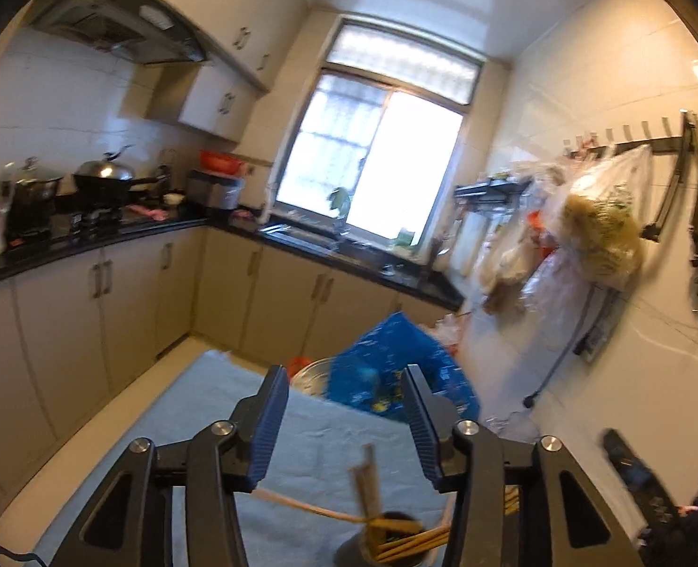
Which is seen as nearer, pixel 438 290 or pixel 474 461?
pixel 474 461

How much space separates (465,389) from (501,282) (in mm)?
420

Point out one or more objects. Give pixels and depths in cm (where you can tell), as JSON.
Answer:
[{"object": "table", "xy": [206, 407], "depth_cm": 40.7}, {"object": "blue plastic bag", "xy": [394, 355], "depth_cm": 80.9}, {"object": "metal basin", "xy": [310, 376], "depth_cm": 87.2}, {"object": "dark grey cup", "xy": [371, 565]}]

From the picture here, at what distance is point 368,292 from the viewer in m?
1.448

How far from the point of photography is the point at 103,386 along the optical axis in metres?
0.846

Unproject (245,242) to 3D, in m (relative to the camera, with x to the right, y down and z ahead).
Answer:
(-0.538, -0.218, 1.433)

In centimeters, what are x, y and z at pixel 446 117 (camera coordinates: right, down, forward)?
(70.0, -120.6, 176.6)

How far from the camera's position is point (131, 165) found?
1.178m

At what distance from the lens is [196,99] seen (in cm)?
113.0

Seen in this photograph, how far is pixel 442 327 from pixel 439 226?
86.0 centimetres

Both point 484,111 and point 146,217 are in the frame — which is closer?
point 146,217

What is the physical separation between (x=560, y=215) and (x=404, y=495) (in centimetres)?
61.6

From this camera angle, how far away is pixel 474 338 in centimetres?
114.0

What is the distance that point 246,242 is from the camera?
1432 millimetres

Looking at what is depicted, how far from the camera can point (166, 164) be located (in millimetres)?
1467

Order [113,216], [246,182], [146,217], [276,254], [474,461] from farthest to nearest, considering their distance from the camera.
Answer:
[246,182]
[276,254]
[146,217]
[113,216]
[474,461]

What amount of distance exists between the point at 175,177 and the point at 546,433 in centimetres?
224.9

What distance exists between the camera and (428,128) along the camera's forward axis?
180.1 centimetres
